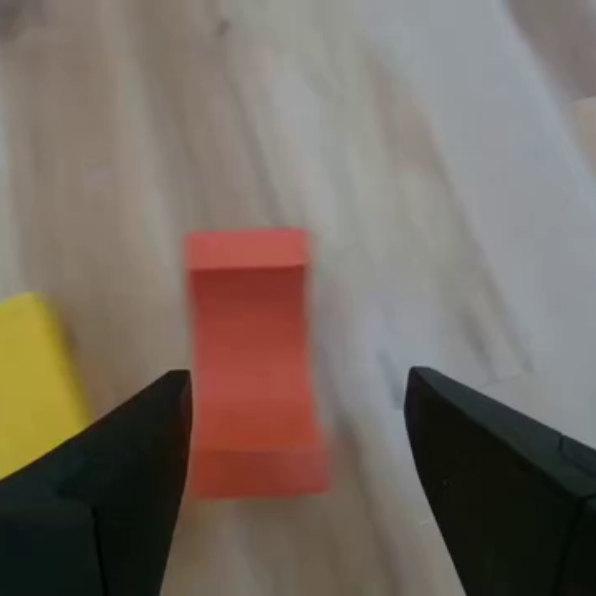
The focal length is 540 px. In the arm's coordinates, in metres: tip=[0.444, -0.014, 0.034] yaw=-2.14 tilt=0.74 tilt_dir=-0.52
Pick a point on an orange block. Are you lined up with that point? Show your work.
Orange block: pixel (260, 454)
Going straight down, the gripper lands at: (296, 414)
Gap right in the image ≈ -0.008 m
Gap up in the image ≈ -0.010 m
Image right, in the arm's axes = (cos(yaw), sin(yaw)) = (cos(-2.14), sin(-2.14)) = (-0.539, -0.842)
Image up, in the arm's axes = (-sin(yaw), cos(yaw)) = (0.842, -0.539)
Move = gap right × image right + gap up × image up = -0.008 × (-0.539, -0.842) + (-0.010) × (0.842, -0.539) = (-0.004, 0.012) m
Target = tip + move = (0.444, -0.014) + (-0.004, 0.012) = (0.440, -0.002) m
Distance to move = √((-0.004)² + 0.012²) = 0.013 m
Lined up (within 0.02 m)? 0.013 < 0.02, so yes
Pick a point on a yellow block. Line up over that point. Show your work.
Yellow block: pixel (17, 373)
Going straight down, the gripper lands at: (296, 414)
Gap right in the image ≈ -0.068 m
Gap up in the image ≈ 0.008 m
Image right, in the arm's axes = (cos(yaw), sin(yaw)) = (cos(-2.14), sin(-2.14)) = (-0.539, -0.842)
Image up, in the arm's axes = (-sin(yaw), cos(yaw)) = (0.842, -0.539)
Move = gap right × image right + gap up × image up = -0.068 × (-0.539, -0.842) + 0.008 × (0.842, -0.539) = (0.043, 0.053) m
Target = tip + move = (0.444, -0.014) + (0.043, 0.053) = (0.487, 0.039) m
Distance to move = √(0.043² + 0.053²) = 0.068 m
Lined up before moving (within 0.02 m)? 0.068 ≥ 0.02, so no
